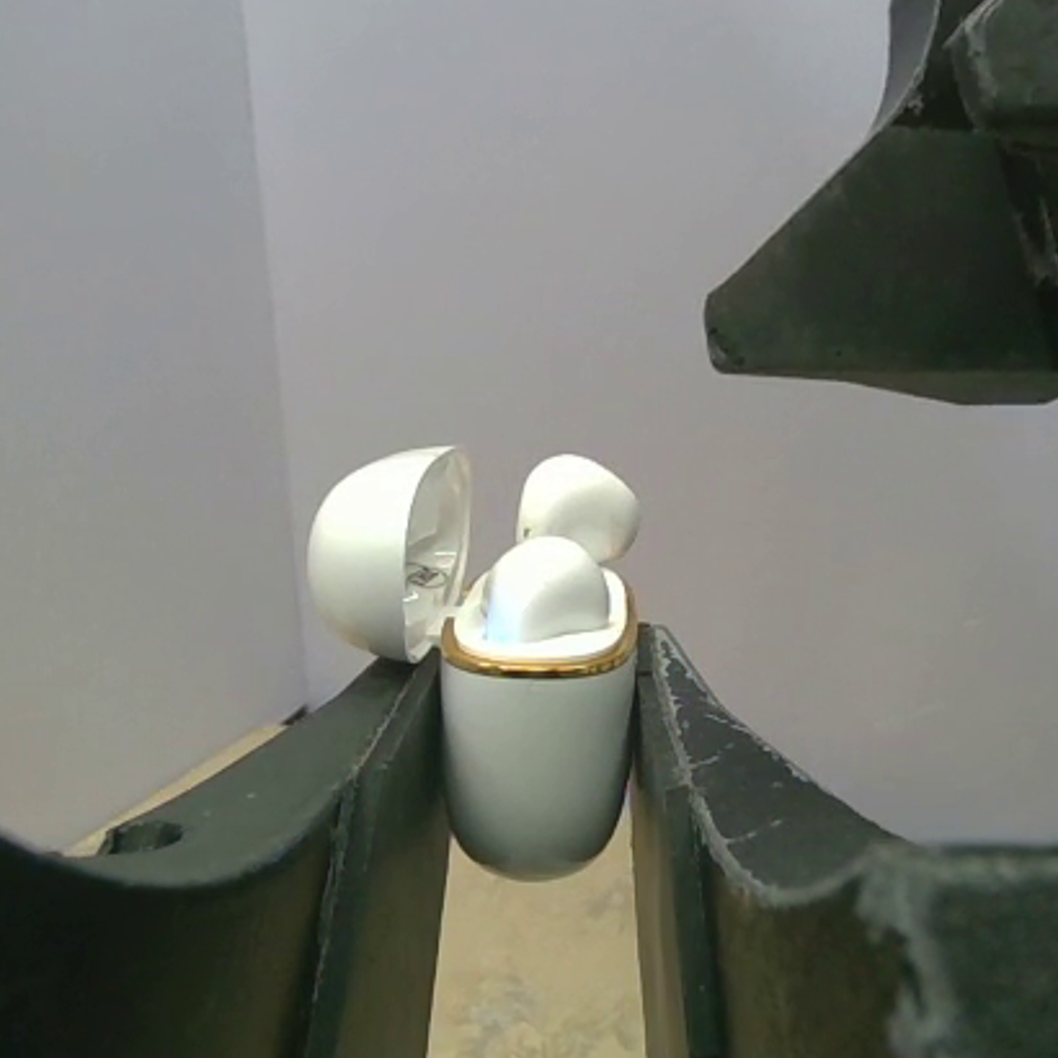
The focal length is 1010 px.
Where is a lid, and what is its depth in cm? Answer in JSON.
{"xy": [390, 530], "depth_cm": 10.8}
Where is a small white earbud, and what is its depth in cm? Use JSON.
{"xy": [574, 499], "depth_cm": 14.5}
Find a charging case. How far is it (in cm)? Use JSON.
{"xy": [535, 710], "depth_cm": 10.6}
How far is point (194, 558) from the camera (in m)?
0.791
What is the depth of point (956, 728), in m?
0.685
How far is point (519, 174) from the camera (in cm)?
70.8
